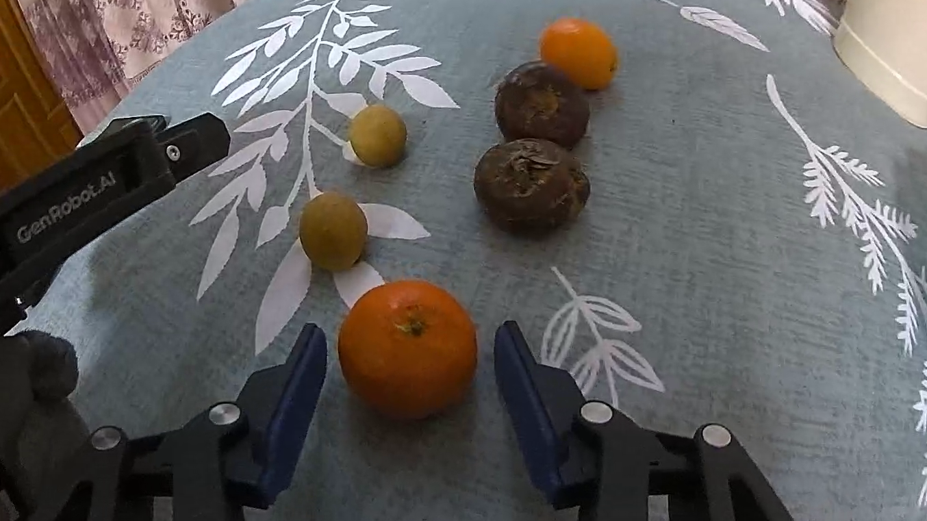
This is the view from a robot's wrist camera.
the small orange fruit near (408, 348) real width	3.7 centimetres.
